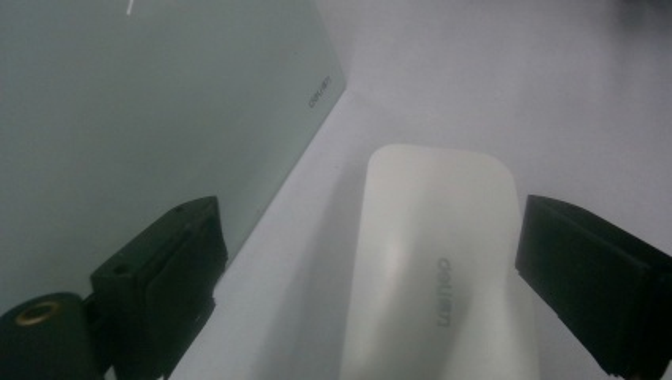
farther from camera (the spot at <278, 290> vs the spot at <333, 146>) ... The spot at <333, 146>.
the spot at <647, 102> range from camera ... 19.0 cm.
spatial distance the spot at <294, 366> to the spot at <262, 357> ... 1.3 cm.
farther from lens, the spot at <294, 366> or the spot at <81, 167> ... The spot at <294, 366>.
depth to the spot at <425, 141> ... 18.2 cm.
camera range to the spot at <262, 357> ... 13.5 cm.
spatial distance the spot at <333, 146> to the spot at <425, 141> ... 4.9 cm.
